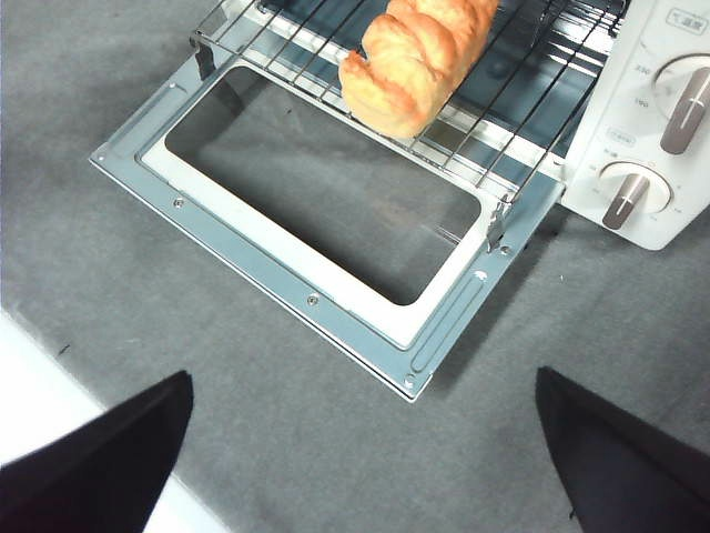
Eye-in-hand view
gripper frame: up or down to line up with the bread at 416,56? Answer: Up.
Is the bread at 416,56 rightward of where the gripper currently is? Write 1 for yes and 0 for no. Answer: 1
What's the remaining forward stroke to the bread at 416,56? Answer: Approx. 7.1 inches.
